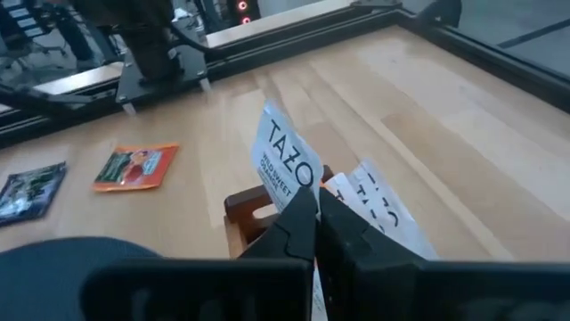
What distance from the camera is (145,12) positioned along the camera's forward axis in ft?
1.112

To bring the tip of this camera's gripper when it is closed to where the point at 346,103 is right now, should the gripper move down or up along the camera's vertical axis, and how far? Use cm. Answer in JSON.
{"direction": "up", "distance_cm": 8.1}

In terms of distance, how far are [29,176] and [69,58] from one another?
8.977 feet

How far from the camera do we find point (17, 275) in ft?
0.771

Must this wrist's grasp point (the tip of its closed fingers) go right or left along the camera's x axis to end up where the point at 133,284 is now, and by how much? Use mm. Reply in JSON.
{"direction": "left", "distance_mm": 29}

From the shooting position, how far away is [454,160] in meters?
0.248

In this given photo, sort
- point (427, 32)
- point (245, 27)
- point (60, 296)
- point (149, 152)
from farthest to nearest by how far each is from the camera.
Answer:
1. point (245, 27)
2. point (427, 32)
3. point (149, 152)
4. point (60, 296)

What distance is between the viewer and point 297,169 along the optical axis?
126mm

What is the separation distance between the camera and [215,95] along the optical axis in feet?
1.284

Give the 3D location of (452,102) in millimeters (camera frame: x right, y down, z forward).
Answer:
(175, -58, 300)

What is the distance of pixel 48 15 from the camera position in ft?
4.647

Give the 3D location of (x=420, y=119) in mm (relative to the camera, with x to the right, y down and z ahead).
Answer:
(136, -39, 290)

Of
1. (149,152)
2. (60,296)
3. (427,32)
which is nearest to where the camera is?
(60,296)

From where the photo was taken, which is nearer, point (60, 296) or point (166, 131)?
point (60, 296)

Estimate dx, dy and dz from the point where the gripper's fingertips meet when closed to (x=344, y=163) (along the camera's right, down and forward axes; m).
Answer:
(0.044, -0.014, 0.157)

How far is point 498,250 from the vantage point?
18.9 centimetres

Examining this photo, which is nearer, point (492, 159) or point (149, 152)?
point (492, 159)

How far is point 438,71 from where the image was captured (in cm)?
34.4

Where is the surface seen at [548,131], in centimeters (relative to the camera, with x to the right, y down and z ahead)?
(23.1, -2.4, 25.2)

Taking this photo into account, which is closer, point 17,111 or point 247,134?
point 247,134

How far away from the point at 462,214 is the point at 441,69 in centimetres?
20.8

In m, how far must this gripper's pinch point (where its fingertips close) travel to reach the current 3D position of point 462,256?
0.142

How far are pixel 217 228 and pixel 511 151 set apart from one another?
25.6 cm

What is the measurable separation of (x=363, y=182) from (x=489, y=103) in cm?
22.6

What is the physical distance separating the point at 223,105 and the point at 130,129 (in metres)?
0.121

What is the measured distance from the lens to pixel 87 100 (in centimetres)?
39.0

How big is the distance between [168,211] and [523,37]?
254.4 centimetres
